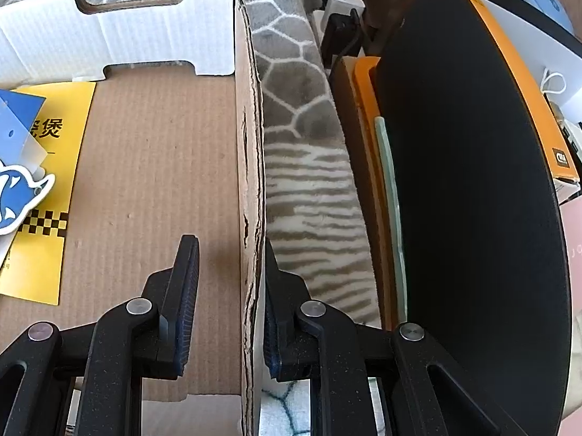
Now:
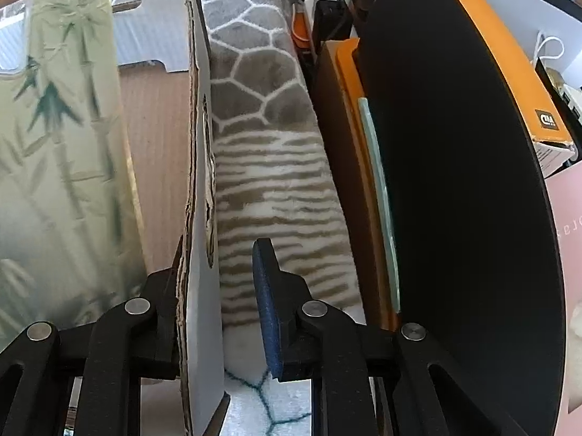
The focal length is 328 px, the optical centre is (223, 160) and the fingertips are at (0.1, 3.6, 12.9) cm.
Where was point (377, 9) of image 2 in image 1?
[403, 32]
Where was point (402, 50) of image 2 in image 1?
[428, 77]
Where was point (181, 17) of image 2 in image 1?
[224, 20]
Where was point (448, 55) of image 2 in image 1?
[478, 90]
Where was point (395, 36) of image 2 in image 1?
[418, 61]
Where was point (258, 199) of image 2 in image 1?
[289, 213]
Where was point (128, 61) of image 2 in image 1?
[156, 58]
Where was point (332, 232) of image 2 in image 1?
[358, 249]
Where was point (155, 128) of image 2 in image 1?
[182, 133]
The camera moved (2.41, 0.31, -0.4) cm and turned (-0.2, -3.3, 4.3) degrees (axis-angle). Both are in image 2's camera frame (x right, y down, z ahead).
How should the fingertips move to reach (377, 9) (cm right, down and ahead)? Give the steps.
Same point in image 1: (403, 32)
Lens distortion: too large to triangulate
Depth by eye ≈ 18.2 cm
Right of the camera ≈ 10.2 cm
Down from the camera ≈ -10.0 cm
Offset = (right, down, depth) - fingertips = (10.2, -10.0, 18.2) - (0.1, 3.6, 12.9) = (10.1, -13.6, 5.3) cm
Between the fingers? no
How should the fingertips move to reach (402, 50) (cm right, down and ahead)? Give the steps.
Same point in image 1: (428, 77)
Lens distortion: too large to triangulate
Depth by eye ≈ 15.9 cm
Right of the camera ≈ 10.2 cm
Down from the camera ≈ -6.3 cm
Offset = (right, down, depth) - fingertips = (10.2, -6.3, 15.9) - (0.1, 3.6, 12.9) = (10.1, -9.9, 3.0) cm
Between the fingers? no
